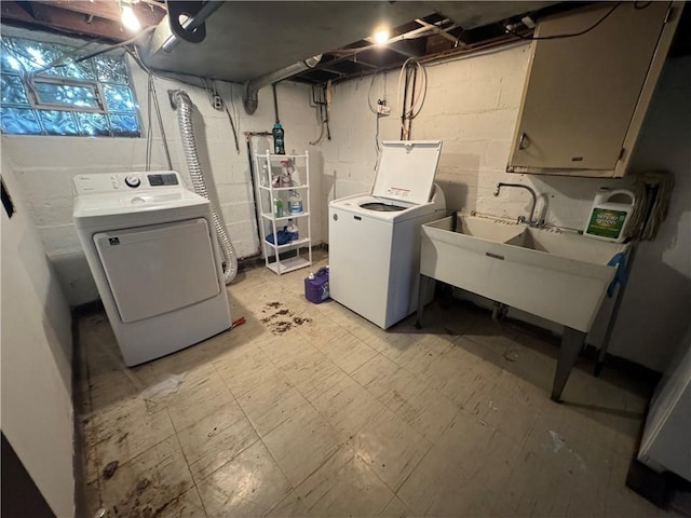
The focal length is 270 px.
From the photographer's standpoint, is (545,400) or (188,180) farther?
(188,180)

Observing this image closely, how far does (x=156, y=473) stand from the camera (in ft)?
3.91

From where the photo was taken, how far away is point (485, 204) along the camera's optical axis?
83.4 inches

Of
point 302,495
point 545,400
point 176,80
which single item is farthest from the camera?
point 176,80

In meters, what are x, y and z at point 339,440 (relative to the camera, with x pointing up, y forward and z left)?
(-0.89, 1.33, 0.03)

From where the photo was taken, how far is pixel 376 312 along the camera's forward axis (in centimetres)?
210

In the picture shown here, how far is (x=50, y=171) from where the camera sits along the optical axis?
1937mm

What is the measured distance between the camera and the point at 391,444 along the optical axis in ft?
4.32

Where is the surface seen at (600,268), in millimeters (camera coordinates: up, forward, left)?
(-41, 1199, -1132)

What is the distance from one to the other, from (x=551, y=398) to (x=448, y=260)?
95cm

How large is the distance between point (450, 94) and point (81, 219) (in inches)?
99.7

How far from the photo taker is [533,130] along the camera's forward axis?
1461 mm

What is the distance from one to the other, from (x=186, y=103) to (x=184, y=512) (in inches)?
106

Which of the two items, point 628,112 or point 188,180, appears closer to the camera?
point 628,112

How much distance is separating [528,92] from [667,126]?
0.71 meters

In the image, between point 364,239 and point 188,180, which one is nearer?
point 364,239

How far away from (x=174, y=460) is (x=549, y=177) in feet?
8.68

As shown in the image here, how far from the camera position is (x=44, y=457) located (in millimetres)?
876

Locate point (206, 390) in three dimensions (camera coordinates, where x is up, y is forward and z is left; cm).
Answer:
(-78, 160, 82)

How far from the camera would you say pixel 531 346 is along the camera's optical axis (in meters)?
1.94

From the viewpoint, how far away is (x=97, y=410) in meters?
1.46

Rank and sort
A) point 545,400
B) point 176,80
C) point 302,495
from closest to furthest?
point 302,495 < point 545,400 < point 176,80

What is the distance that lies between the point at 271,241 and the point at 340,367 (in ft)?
5.82
